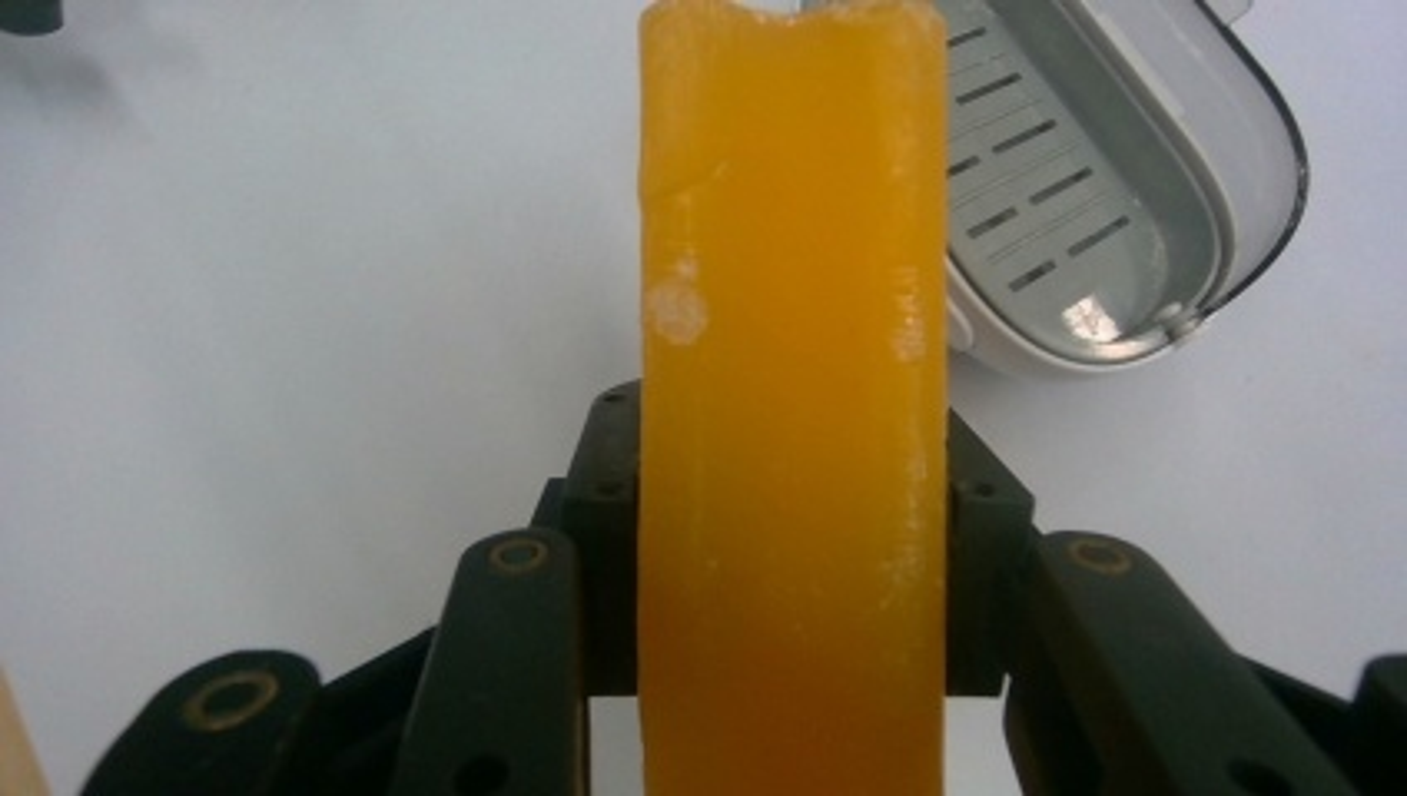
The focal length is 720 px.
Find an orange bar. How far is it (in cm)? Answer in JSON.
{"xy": [794, 157], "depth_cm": 6.8}
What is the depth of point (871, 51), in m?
0.068
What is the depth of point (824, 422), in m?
0.069
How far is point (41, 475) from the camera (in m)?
0.205
